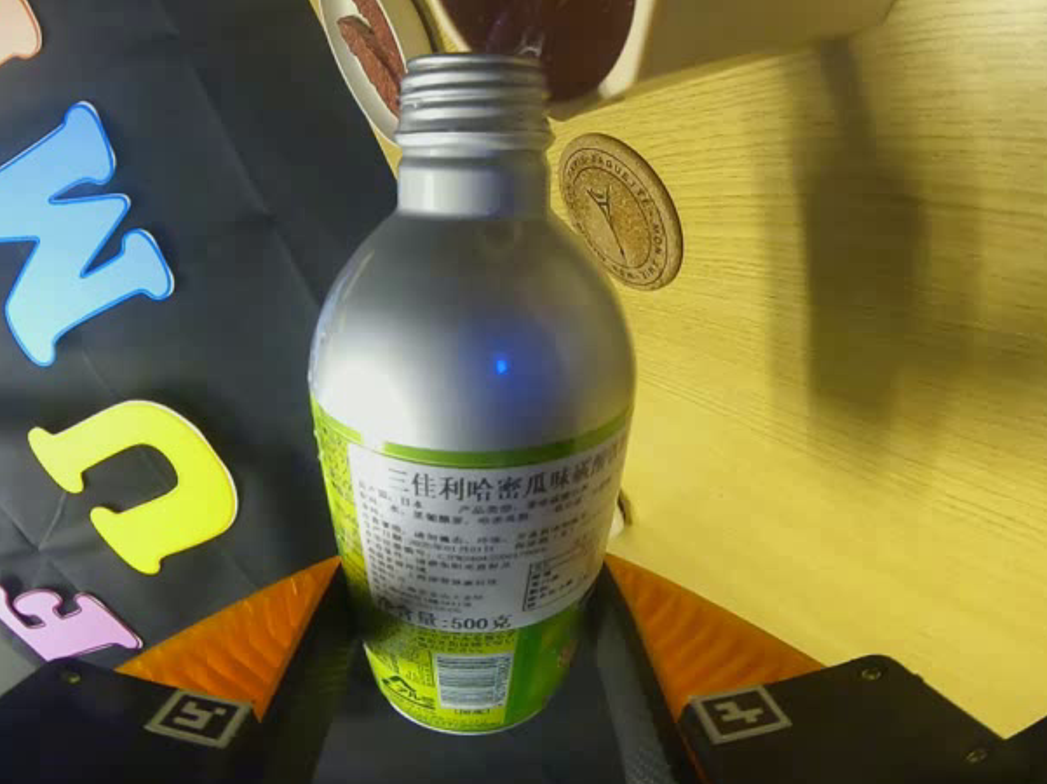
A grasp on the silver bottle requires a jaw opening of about 5.7cm.
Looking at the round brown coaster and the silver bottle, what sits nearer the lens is the silver bottle.
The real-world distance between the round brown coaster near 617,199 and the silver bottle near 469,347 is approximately 27.9cm.
